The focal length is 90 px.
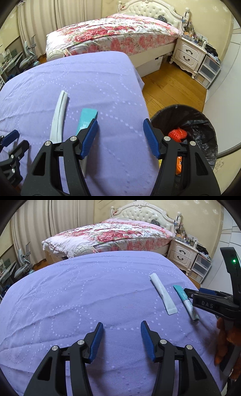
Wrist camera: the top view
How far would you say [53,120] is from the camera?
11.0 centimetres

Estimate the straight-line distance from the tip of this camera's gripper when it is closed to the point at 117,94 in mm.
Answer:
48

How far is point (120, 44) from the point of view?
1.848ft

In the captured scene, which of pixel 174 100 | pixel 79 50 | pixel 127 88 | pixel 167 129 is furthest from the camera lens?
pixel 174 100

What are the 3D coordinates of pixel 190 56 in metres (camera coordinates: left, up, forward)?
(-1.095, 0.636, 1.056)

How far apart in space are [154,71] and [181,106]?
1.12m

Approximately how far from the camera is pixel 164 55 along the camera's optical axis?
122.7cm

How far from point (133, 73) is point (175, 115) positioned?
18.2 centimetres

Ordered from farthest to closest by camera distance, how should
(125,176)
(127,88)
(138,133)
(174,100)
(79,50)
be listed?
(174,100) > (79,50) > (127,88) > (138,133) > (125,176)

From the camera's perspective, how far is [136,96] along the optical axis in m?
0.15

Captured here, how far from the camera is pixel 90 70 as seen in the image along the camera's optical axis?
196 mm

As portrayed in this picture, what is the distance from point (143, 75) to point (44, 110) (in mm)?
1128

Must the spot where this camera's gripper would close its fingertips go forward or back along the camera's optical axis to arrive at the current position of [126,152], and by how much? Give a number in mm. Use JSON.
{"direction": "back", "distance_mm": 32}

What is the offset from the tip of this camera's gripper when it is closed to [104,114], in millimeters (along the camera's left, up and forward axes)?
(25, 12, 0)

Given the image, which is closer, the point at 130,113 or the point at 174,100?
the point at 130,113

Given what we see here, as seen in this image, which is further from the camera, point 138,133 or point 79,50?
point 79,50

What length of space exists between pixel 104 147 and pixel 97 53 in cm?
25.5

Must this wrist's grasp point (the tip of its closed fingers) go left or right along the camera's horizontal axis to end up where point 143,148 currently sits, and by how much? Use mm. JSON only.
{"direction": "right", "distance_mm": 26}

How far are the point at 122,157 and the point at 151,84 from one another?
1.08 m

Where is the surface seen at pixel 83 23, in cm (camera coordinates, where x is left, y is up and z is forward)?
(51.8, 103.2, 92.0)

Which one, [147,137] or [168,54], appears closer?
[147,137]

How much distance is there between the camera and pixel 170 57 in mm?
1401

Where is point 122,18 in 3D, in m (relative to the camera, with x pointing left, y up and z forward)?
(-0.043, 1.624, 1.388)

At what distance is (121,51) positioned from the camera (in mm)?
605

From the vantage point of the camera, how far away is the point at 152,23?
0.98 meters

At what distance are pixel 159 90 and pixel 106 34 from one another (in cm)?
83.5

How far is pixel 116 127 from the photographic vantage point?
0.12 m
